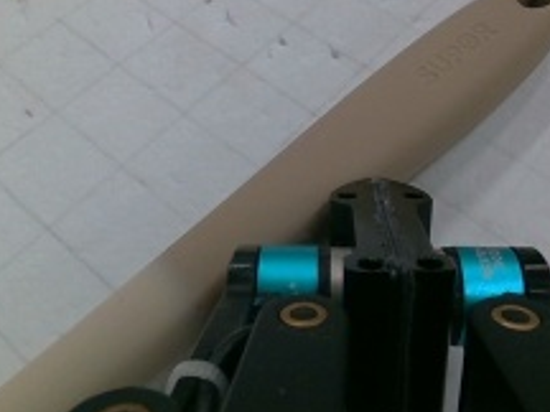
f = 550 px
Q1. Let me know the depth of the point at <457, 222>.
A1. About 11.5 centimeters.

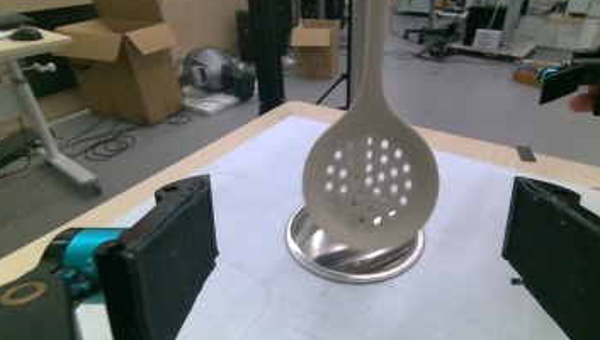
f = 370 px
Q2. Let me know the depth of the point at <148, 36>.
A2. About 200.9 centimeters.

